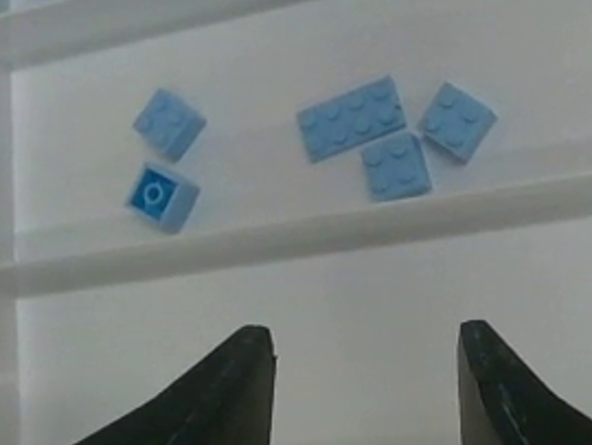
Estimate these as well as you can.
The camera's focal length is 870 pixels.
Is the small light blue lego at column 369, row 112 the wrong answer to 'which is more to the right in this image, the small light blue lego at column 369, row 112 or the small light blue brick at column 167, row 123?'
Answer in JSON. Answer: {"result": "no"}
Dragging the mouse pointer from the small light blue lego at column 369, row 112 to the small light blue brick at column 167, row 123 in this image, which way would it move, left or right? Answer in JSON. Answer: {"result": "left"}
